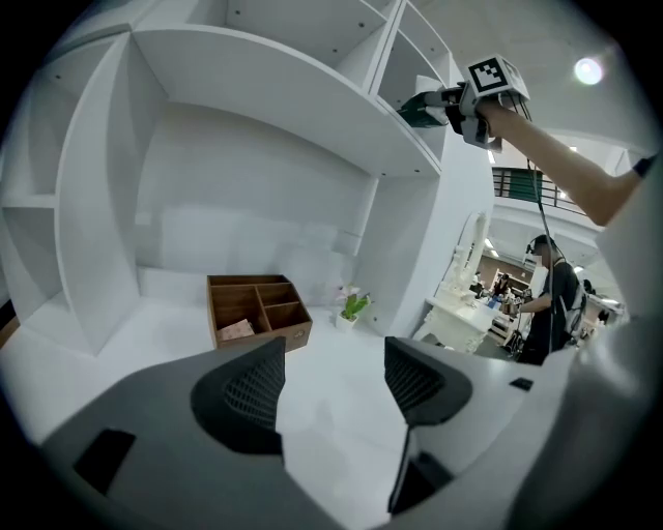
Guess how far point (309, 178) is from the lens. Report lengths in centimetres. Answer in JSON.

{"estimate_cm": 41.9}

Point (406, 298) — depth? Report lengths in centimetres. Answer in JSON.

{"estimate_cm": 42.7}

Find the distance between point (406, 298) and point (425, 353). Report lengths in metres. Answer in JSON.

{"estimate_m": 0.406}

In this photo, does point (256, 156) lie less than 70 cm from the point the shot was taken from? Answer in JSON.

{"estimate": true}

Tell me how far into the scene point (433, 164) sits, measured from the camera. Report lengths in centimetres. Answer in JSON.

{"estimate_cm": 31.2}

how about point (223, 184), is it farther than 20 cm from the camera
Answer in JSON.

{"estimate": true}

